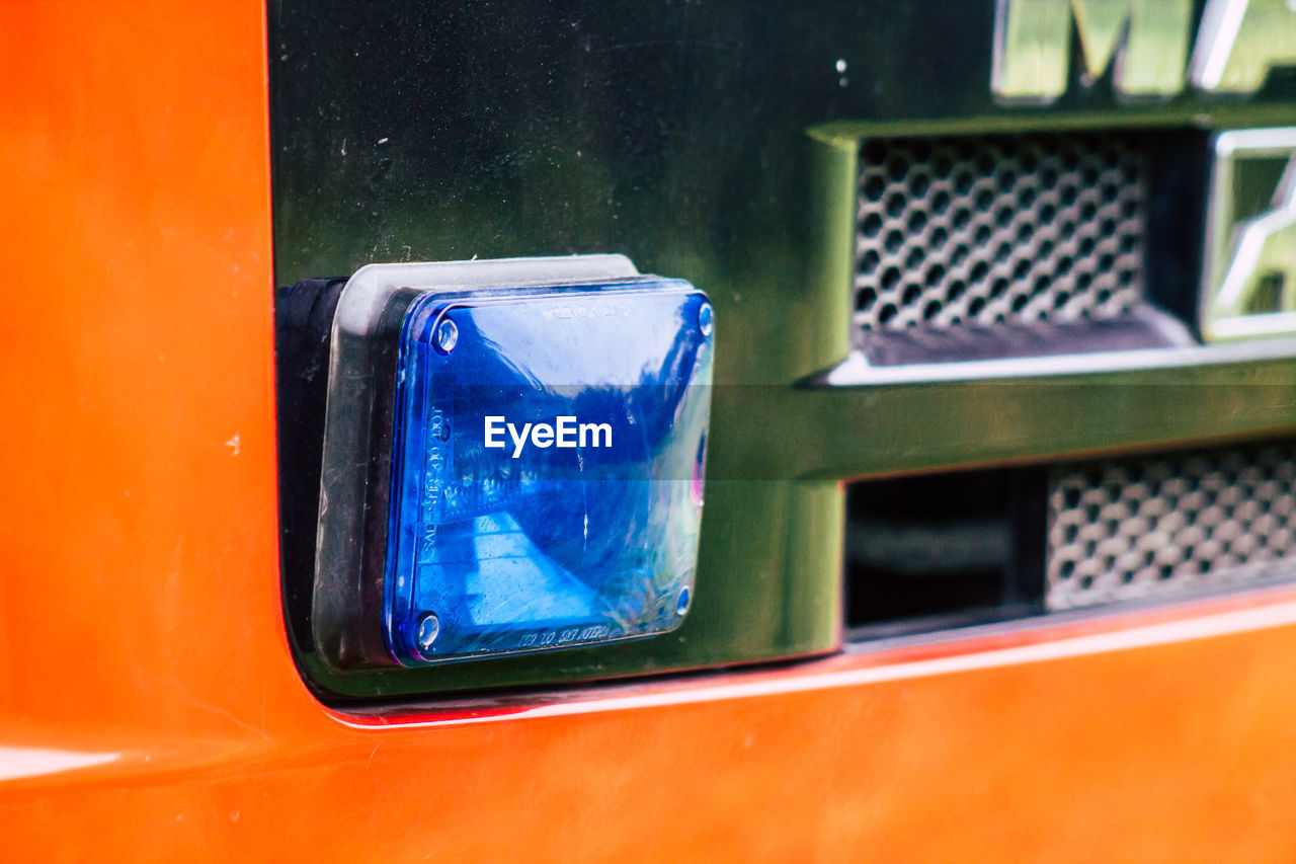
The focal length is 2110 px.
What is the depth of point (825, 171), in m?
1.04
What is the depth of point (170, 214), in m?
0.89
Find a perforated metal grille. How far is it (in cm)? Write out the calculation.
Location: (998, 229)
Edges: (859, 241), (1143, 218)
Apparent span = sqrt((1143 - 859)**2 + (241 - 218)**2) = 285 px
Physical span ~ 15.4 cm
Depth = focal length * physical span / apparent span = 2110 * 15.4 / 285 = 114.0 cm
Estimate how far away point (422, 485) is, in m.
0.92
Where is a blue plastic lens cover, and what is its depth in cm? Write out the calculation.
Location: (547, 467)
Edges: (464, 656), (630, 281)
Apparent span = sqrt((630 - 464)**2 + (656 - 281)**2) = 410 px
Physical span ~ 18.4 cm
Depth = focal length * physical span / apparent span = 2110 * 18.4 / 410 = 94.7 cm
